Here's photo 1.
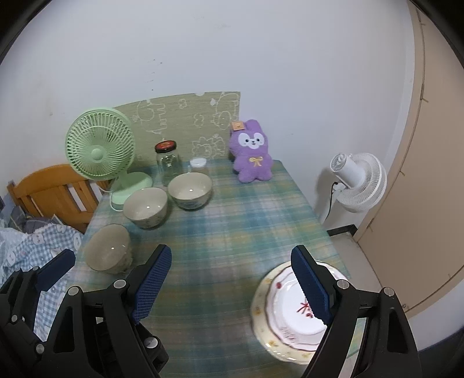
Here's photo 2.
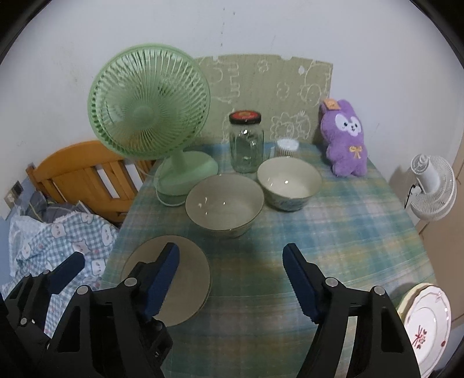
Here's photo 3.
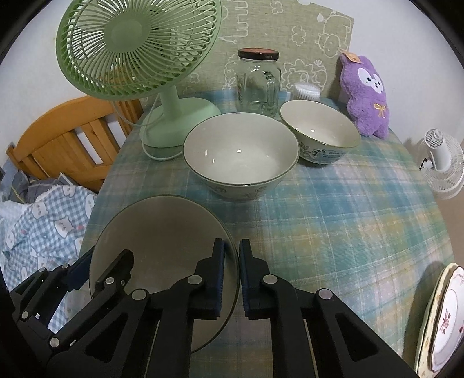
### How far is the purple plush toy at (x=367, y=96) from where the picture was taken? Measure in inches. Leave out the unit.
10.2

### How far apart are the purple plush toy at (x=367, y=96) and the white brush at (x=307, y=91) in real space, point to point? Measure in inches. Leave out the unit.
6.3

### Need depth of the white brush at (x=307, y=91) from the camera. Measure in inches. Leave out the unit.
10.6

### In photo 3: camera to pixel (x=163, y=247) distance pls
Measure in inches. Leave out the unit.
6.2

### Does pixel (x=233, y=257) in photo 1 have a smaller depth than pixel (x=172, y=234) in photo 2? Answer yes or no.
no

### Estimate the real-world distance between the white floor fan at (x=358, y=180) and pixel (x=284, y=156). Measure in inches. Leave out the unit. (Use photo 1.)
13.7

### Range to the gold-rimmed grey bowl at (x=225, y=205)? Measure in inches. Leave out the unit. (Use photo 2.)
12.9

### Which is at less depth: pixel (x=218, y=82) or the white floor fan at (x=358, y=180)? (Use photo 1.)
pixel (x=218, y=82)

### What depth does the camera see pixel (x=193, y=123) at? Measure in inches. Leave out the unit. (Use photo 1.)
23.3

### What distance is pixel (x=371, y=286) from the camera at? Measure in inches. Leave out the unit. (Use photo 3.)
5.8

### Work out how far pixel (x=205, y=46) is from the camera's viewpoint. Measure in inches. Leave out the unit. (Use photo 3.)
6.4

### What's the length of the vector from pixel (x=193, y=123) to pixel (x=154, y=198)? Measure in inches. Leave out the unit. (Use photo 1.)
12.1

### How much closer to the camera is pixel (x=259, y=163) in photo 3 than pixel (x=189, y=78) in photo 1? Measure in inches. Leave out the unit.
10.1

